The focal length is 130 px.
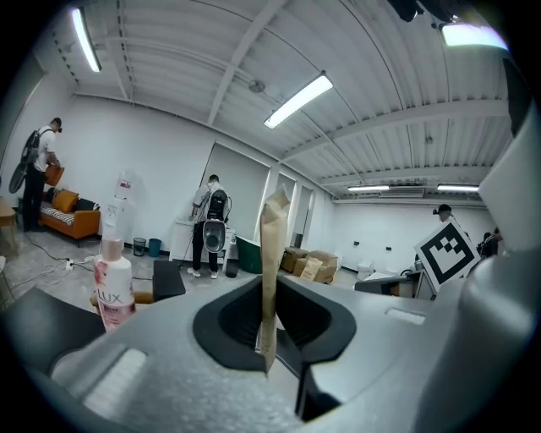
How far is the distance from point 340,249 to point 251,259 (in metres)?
3.826

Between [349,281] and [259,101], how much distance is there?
457.9 centimetres

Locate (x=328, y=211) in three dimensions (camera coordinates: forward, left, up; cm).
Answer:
(496.9, -237.6, 17.0)

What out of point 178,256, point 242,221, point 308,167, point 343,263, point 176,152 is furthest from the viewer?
point 343,263

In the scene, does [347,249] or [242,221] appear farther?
[347,249]

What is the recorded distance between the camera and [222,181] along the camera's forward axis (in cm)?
277.3

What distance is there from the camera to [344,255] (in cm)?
437.4

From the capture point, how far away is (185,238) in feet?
6.018

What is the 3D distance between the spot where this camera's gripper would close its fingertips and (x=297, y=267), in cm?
281.1

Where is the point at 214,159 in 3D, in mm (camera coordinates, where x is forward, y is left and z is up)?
(2632, 1275, 1268)

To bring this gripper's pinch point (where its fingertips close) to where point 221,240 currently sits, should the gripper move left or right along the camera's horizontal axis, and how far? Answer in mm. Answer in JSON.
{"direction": "left", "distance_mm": 712}

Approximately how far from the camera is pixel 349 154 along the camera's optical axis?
2495 mm

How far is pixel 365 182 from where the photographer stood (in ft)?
10.000

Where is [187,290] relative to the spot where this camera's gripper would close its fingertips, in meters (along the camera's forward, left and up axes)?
(1.196, 1.057, -0.899)

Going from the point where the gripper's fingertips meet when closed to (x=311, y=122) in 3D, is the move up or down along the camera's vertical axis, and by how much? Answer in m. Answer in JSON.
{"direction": "up", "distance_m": 1.516}

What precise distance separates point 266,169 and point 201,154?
67.75 inches

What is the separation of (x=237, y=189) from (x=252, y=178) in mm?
531

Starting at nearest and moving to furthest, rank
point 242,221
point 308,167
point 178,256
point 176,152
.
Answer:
point 178,256 < point 176,152 < point 242,221 < point 308,167

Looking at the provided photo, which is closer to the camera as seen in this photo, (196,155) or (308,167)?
(196,155)

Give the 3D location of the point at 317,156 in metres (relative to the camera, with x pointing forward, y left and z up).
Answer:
(3.012, -1.208, 1.502)

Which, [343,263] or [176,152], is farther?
[343,263]

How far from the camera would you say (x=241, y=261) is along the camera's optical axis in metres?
2.566

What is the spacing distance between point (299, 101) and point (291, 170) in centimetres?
262.4

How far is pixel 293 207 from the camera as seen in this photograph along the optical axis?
3998mm

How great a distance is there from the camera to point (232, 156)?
9.383 ft

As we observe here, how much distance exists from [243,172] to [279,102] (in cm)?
183.0

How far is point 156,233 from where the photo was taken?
1933 millimetres
